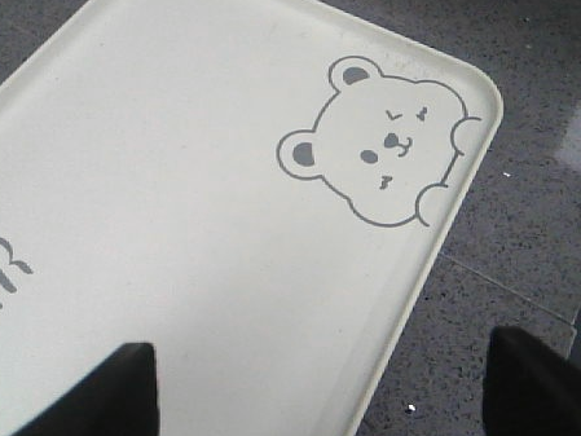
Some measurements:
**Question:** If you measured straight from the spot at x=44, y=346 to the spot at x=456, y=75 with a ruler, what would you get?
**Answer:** Approximately 285 mm

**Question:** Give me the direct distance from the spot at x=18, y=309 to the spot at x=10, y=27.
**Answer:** Approximately 199 mm

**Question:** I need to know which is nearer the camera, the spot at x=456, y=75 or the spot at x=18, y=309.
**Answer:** The spot at x=18, y=309

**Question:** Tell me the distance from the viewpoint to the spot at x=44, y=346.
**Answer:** Approximately 317 mm

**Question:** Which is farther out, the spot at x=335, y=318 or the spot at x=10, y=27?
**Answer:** The spot at x=10, y=27

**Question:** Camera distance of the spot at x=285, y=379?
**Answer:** Approximately 311 mm

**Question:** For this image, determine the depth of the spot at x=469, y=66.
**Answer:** Approximately 396 mm

